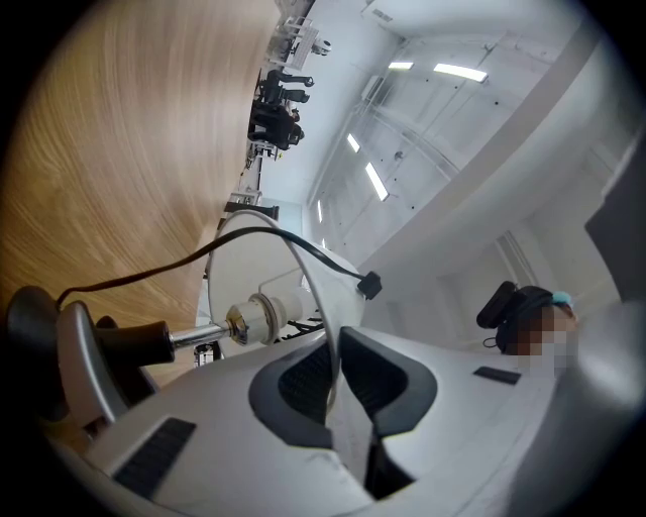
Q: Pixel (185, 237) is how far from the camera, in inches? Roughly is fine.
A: 13 in.
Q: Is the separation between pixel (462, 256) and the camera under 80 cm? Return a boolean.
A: False
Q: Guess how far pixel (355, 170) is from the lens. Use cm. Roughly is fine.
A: 487 cm.
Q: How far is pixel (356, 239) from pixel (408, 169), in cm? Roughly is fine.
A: 248 cm.
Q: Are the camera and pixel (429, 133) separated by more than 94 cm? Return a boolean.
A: True
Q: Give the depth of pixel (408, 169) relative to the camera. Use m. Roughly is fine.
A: 2.99 m.
